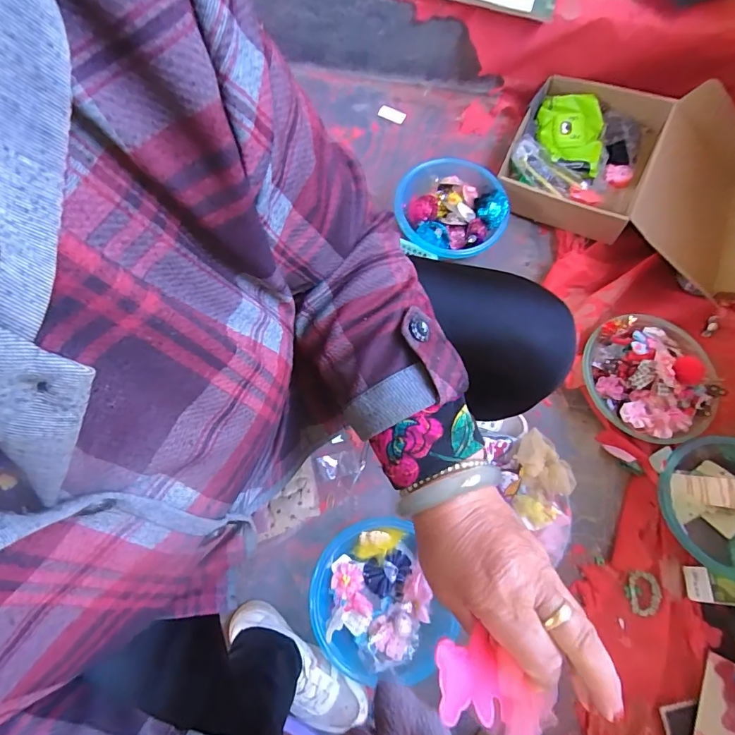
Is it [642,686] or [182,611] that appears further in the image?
[642,686]

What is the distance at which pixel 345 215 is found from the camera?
26.4cm

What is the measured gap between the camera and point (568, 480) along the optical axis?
65.8 centimetres

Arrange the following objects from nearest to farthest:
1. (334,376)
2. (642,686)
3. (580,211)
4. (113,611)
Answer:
(113,611) → (334,376) → (642,686) → (580,211)

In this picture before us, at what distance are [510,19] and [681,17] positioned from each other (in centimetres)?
32.5

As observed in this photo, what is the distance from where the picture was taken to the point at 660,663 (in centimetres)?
66.5

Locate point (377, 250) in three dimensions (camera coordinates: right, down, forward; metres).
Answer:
(0.007, -0.084, 0.300)

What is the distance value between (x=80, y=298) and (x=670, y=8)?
115.8 centimetres

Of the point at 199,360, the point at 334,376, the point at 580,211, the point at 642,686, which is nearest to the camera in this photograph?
the point at 199,360

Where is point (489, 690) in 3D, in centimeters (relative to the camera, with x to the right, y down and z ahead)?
(6.9, 18.4, 23.9)

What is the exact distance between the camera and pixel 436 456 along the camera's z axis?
270 millimetres

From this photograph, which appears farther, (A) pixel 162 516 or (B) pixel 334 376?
(B) pixel 334 376

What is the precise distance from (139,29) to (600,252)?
94.6 centimetres

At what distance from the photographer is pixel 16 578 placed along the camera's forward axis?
165 mm

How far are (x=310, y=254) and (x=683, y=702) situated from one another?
899 mm

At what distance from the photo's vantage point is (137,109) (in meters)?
0.13

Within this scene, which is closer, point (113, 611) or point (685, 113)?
point (113, 611)

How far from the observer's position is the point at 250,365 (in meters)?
0.22

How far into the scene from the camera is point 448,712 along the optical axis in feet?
0.72

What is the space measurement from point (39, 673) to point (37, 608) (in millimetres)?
48

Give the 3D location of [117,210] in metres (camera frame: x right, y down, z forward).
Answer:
(-0.089, -0.056, 0.150)

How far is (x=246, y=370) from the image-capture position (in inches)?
8.45

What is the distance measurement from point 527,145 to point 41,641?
3.389 feet
